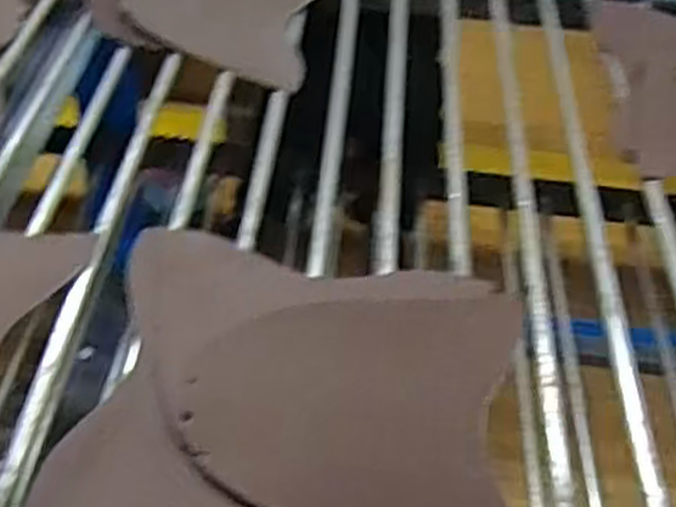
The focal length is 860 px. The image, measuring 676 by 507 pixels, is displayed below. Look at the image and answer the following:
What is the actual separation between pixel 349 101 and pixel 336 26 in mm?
144

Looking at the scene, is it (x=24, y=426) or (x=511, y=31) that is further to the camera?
(x=511, y=31)

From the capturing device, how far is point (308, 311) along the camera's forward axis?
620 millimetres

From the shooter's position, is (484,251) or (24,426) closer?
(24,426)

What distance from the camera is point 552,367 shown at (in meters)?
0.635

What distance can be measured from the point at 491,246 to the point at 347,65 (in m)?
0.278

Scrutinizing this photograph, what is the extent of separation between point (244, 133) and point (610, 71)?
0.391 m

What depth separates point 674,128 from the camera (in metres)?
0.862

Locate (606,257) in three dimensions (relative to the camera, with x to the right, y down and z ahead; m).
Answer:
(0.216, 0.003, 0.730)

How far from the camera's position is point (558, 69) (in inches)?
36.68

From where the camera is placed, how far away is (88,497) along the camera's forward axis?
50.8 cm

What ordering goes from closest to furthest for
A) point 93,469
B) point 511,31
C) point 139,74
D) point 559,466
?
1. point 93,469
2. point 559,466
3. point 139,74
4. point 511,31

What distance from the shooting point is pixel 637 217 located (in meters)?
0.776

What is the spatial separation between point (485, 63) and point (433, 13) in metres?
0.113

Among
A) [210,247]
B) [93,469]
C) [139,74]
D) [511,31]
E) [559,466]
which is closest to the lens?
[93,469]

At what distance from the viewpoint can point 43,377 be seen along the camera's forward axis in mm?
578

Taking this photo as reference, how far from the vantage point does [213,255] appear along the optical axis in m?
0.663

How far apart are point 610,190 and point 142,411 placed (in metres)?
0.469

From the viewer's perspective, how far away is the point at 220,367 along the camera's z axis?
593mm

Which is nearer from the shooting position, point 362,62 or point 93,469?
point 93,469

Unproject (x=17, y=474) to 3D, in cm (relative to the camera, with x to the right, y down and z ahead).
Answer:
(-20.1, 13.9, 52.6)

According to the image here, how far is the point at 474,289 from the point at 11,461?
1.133 ft

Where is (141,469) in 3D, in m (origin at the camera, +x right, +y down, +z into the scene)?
(-0.121, 0.134, 0.527)
